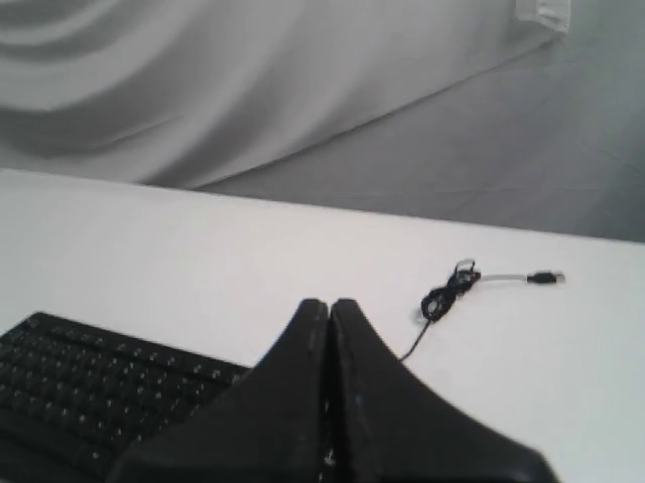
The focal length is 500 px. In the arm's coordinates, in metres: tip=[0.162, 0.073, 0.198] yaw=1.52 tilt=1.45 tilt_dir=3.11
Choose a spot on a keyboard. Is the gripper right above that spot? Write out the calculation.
Keyboard: pixel (88, 391)
Where the gripper would land: below the picture
Offset right in the picture ~ -0.206 m
Offset up in the picture ~ 0.207 m
Picture right, in the arm's axes = (cos(yaw), sin(yaw)) = (cos(1.52), sin(1.52)) = (0.051, 0.999)
Picture up, in the arm's axes = (-sin(yaw), cos(yaw)) = (-0.999, 0.051)
Move = offset right * picture right + offset up * picture up = -0.206 * (0.051, 0.999) + 0.207 * (-0.999, 0.051) = (-0.217, -0.195) m
Target = tip + move = (0.162, 0.073) + (-0.217, -0.195) = (-0.055, -0.122) m
Length of the move = sqrt((-0.217)**2 + (-0.195)**2) = 0.292 m
Lined up (within 0.02 m)? 0.292 >= 0.02, so no
